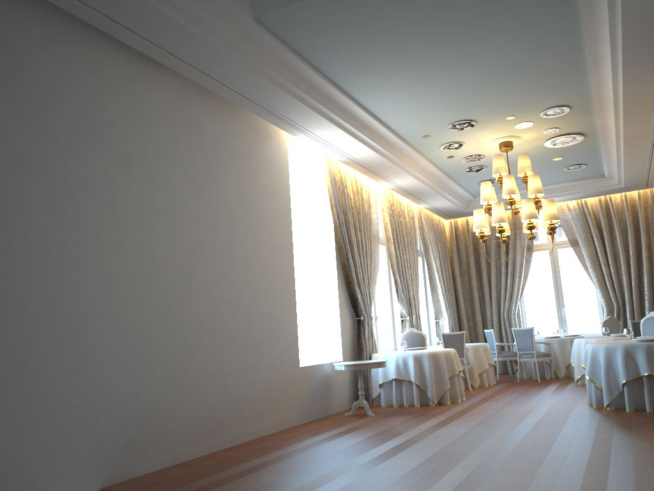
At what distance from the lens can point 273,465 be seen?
209 inches

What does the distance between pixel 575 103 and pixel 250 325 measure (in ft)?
18.8

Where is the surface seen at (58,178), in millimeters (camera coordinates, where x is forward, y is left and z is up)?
(4847, 2298, 571)

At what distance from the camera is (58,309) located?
15.4ft

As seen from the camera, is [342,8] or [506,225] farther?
[506,225]

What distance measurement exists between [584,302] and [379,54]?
16100 mm

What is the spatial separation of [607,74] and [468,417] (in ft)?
15.7

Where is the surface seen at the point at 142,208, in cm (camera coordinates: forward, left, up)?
(568, 185, 37)

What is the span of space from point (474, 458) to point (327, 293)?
15.5 feet

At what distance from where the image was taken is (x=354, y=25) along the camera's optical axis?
5.89 meters

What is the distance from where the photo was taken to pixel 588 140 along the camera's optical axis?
10107 millimetres

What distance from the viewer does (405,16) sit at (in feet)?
19.0

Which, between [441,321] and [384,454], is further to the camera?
[441,321]

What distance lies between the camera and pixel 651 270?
1284 centimetres

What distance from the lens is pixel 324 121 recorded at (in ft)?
25.5

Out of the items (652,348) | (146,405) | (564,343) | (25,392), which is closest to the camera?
(25,392)

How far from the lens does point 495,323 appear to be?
14.2 m

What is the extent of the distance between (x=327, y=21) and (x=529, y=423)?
5056 millimetres

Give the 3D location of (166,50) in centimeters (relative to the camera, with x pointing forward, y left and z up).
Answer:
(564, 160, 194)

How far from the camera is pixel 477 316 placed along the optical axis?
1442 cm

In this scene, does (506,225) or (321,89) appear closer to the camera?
(321,89)

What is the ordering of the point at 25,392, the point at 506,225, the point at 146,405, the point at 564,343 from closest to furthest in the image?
1. the point at 25,392
2. the point at 146,405
3. the point at 506,225
4. the point at 564,343

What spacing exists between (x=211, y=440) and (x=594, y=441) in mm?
3887
